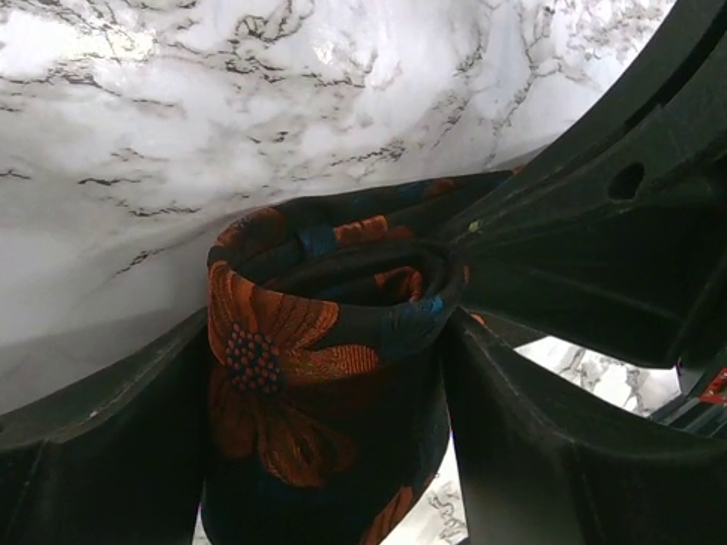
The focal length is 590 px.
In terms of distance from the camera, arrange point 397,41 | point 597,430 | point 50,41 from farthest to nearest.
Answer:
point 397,41 > point 50,41 > point 597,430

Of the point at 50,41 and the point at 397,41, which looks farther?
the point at 397,41

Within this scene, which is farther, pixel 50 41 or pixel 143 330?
pixel 143 330

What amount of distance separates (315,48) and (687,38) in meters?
0.093

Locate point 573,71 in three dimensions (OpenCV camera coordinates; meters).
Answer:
(0.092, -0.088, 0.253)

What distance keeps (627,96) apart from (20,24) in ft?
0.437

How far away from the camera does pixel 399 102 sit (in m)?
0.188

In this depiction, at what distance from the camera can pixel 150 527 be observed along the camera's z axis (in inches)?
3.73

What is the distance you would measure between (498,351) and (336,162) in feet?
0.286

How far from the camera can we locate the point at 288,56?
6.19 inches

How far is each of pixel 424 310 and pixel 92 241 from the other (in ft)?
0.253

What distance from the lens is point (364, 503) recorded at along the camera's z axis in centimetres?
13.1

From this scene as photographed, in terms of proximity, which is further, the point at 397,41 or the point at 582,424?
the point at 397,41

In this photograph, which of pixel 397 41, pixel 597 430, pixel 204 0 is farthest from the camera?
pixel 397 41

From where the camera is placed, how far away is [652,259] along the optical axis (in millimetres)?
151

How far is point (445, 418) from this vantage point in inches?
5.78

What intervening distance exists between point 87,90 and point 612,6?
0.239 m

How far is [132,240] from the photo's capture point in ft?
0.456

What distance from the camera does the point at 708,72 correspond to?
4.39 inches

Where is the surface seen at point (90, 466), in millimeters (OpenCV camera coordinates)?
(-34, 24, 74)

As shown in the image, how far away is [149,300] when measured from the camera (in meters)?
0.145

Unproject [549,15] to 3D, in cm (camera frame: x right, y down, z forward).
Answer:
(7.5, -10.4, 23.4)

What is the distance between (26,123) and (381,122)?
10.2cm
